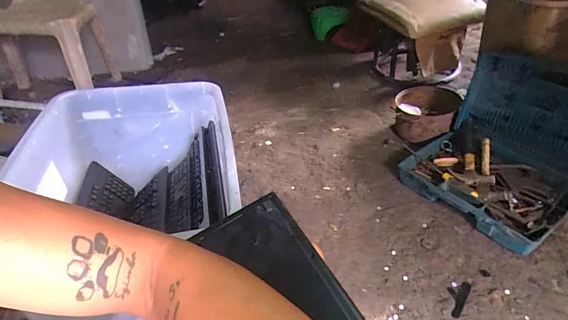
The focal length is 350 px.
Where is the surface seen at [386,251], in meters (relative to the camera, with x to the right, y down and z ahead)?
(0.278, 0.247, 0.947)

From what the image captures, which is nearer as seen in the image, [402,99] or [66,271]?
[66,271]

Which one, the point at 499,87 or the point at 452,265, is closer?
the point at 452,265

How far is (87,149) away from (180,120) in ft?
0.832

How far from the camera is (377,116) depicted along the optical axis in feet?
4.619

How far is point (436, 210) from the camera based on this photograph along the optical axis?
1018 millimetres

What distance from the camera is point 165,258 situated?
0.281 m

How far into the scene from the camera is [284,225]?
405mm

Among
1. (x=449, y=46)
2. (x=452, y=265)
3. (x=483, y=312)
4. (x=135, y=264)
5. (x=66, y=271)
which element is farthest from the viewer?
(x=449, y=46)

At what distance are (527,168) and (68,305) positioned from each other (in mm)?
1138

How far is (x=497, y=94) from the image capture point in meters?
1.065

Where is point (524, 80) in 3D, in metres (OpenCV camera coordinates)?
(0.699, -0.232, 1.011)

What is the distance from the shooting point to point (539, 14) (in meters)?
0.889

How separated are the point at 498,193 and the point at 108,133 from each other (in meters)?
1.064

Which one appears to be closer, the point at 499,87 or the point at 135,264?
the point at 135,264

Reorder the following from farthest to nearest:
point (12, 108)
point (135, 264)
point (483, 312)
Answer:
1. point (12, 108)
2. point (483, 312)
3. point (135, 264)

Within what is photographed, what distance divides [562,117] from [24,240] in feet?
4.072

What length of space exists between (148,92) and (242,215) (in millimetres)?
579

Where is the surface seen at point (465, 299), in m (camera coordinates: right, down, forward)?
(0.421, 0.325, 0.814)

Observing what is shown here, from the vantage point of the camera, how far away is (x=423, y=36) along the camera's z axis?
131.2 cm

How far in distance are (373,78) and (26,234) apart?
4.737 feet

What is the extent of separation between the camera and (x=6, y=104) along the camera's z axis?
4.223 feet

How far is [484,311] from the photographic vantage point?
0.789m
